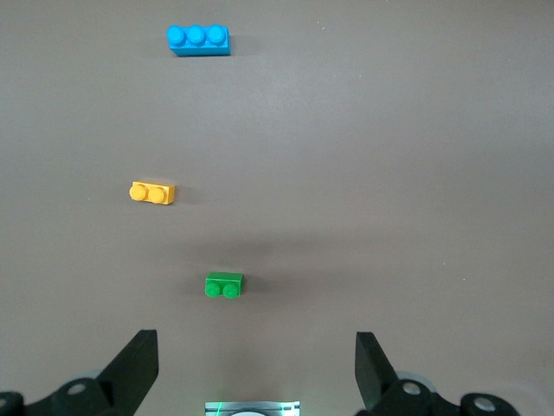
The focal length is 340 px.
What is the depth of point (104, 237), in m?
0.626
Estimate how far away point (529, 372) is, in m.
0.693
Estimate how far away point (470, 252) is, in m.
0.644
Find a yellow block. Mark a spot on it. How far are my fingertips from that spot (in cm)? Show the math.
Where the fingertips would meet: pixel (258, 338), depth ~ 16.4 cm
Yellow block: pixel (154, 192), depth ~ 56.6 cm
Forward = object depth - fingertip depth = 56.6 - 16.4 = 40.2 cm
Right of the fingertips ~ -20.1 cm
Down from the fingertips ~ -9.4 cm
Distance = sqrt(forward**2 + right**2 + down**2) = sqrt(40.2**2 + (-20.1)**2 + (-9.4)**2) = 45.9 cm
